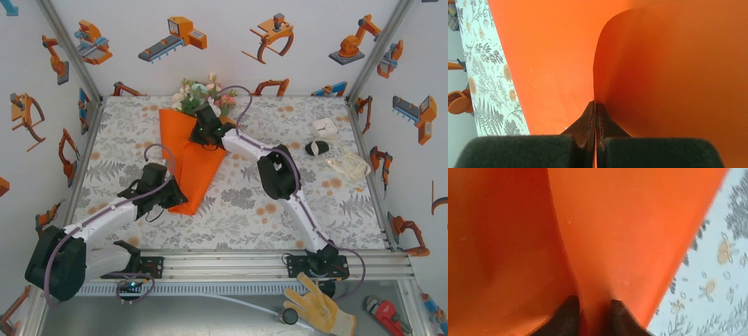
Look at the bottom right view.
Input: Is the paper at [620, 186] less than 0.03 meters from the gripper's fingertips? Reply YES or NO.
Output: NO
